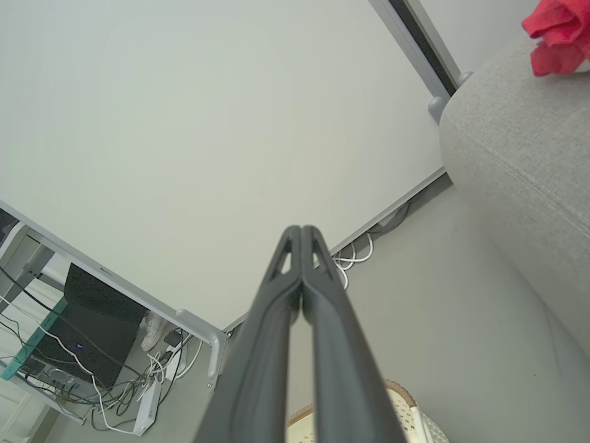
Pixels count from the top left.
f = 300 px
<question>how far away is the spot at x=88, y=323 from the camera in this shot
A. 82.1 cm B. 164.7 cm</question>
<answer>B</answer>
<question>Less than 84 cm between the lens and the spot at x=450, y=147?
A. No B. Yes</question>
<answer>B</answer>
<question>please estimate depth for the spot at x=398, y=333
A. 45.4 cm B. 65.3 cm</question>
<answer>B</answer>
<question>In the actual world, the spot at x=450, y=147 is how far from the spot at x=68, y=112?
A. 78.3 cm B. 54.2 cm C. 113.2 cm</question>
<answer>A</answer>
<question>Give me the direct distance from the spot at x=57, y=170 to the spot at x=15, y=356.
A. 116.5 cm B. 234.1 cm</question>
<answer>A</answer>
<question>How long would a straight line from the spot at x=88, y=323 to the spot at x=163, y=278 be?
A. 62.9 cm B. 108.5 cm C. 187.2 cm D. 36.5 cm</question>
<answer>B</answer>
<question>Which is farther away in this picture, the spot at x=57, y=170 or the spot at x=15, y=356?
A. the spot at x=57, y=170 B. the spot at x=15, y=356</question>
<answer>B</answer>
